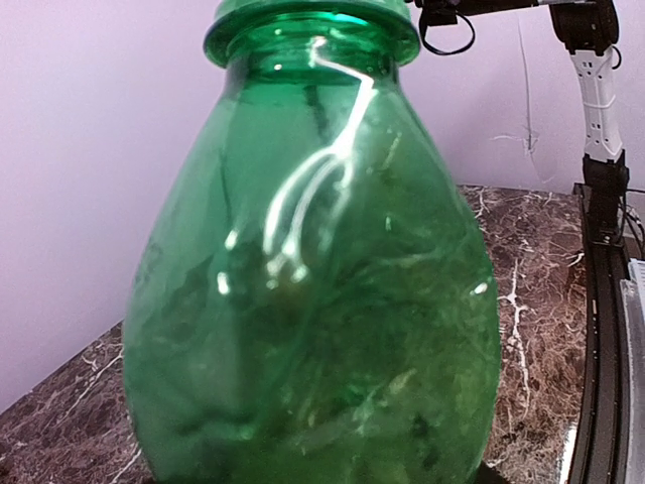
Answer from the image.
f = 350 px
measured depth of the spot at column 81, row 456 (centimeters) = 31.1
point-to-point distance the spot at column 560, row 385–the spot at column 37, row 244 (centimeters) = 77.7
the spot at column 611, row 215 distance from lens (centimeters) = 46.1
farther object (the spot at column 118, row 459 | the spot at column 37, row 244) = spot at column 37, row 244
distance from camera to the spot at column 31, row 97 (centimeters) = 41.5
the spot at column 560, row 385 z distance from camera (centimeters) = 28.2
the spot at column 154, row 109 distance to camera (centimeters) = 61.5
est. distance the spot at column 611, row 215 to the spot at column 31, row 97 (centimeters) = 103.6
